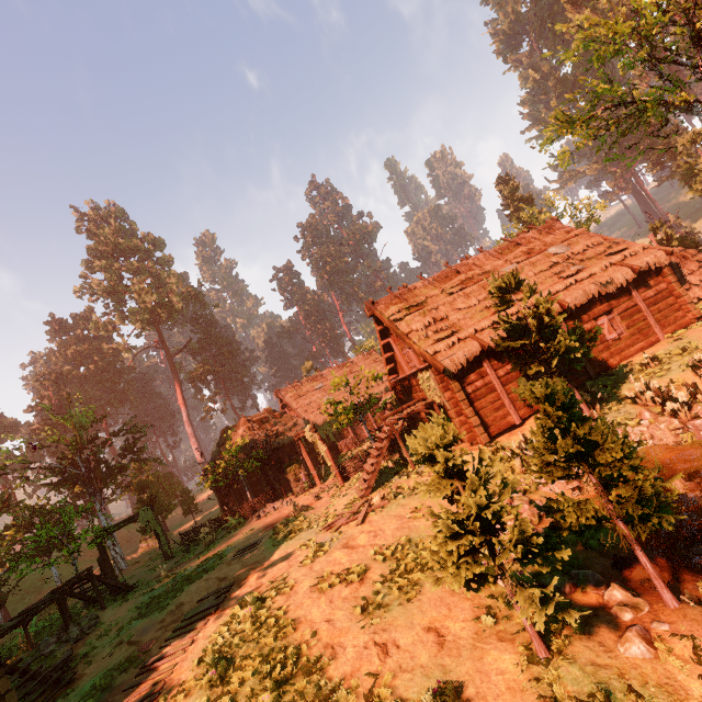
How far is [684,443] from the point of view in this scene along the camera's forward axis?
974cm

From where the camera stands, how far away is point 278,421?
28.6m

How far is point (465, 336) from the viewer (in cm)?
1473

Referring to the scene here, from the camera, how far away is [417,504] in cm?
1178

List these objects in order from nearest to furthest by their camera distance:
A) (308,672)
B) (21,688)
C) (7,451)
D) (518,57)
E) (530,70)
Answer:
(308,672), (21,688), (7,451), (530,70), (518,57)

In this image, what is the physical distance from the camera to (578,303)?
1510cm

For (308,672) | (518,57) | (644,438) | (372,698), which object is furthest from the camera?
(518,57)

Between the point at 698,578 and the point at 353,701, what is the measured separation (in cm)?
611

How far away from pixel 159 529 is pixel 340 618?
2073 cm

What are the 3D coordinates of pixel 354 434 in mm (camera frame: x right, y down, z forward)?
(358, 7829, 32750)

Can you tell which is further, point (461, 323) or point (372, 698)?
point (461, 323)

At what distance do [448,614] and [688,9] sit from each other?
2579 cm

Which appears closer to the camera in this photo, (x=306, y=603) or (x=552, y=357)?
(x=306, y=603)

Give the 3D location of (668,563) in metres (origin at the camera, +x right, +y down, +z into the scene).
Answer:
(5.94, 3.97, 6.57)

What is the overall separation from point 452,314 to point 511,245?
6835 mm

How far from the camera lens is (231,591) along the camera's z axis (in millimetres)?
11750

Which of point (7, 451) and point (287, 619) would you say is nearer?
point (287, 619)

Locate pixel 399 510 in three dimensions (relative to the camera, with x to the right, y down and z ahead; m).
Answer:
(1.64, 5.36, 11.79)

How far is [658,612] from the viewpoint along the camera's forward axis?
5.08m

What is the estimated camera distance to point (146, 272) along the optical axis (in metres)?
60.9

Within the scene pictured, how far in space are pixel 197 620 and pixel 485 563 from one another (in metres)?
9.01

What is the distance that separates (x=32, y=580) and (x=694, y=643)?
160 ft

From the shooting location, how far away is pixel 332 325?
246 ft
